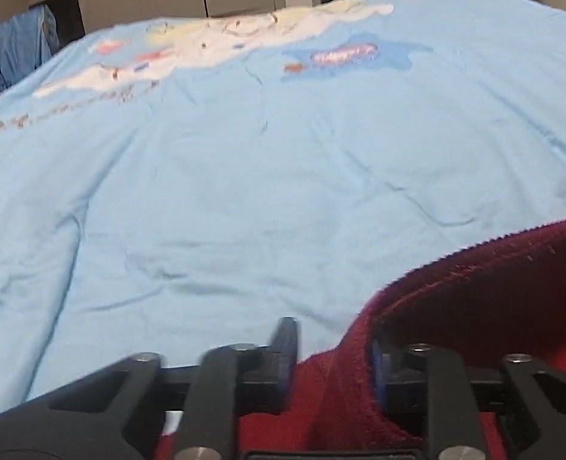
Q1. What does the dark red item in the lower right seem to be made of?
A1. It seems to be made of soft fabric.

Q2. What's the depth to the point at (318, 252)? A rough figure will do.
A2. 31 centimeters.

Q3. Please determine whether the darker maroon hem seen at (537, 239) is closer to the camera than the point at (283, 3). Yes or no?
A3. Yes.

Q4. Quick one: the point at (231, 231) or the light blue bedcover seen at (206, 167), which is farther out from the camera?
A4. The light blue bedcover seen at (206, 167).

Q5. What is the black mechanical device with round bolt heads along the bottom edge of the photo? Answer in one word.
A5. Gripper

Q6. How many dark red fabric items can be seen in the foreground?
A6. There is one dark red fabric item.

